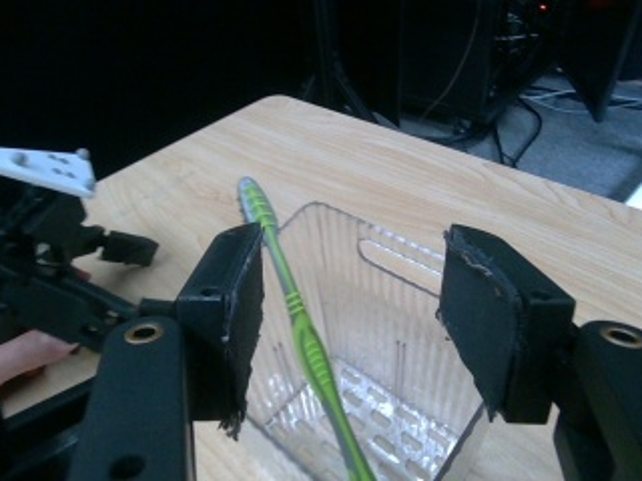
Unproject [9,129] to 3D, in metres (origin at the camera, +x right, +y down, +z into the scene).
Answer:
(-0.565, -0.202, 0.770)

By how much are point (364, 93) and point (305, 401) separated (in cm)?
142.7

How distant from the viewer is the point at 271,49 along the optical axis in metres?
1.23

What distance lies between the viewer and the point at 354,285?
0.724 feet

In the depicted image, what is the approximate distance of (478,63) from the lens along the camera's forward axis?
4.809 ft

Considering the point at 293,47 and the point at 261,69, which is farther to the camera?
the point at 293,47

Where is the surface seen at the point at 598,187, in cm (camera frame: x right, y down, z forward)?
(86.5, -16.6, 137.2)

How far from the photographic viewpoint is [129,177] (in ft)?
1.58

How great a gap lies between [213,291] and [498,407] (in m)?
0.06

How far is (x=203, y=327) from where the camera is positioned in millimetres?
72

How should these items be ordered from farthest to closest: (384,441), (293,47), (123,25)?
(293,47) > (123,25) > (384,441)

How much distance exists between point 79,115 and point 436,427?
898mm

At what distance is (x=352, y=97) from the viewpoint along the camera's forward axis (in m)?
1.53

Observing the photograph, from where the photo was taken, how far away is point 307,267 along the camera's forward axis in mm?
224

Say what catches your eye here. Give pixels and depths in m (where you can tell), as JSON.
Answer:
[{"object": "toothbrush", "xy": [299, 321]}, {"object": "container", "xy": [368, 235], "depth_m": 0.194}]

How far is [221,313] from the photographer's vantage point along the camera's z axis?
7.2 cm

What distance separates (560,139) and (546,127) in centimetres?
10.0

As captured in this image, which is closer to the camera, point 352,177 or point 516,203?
point 516,203
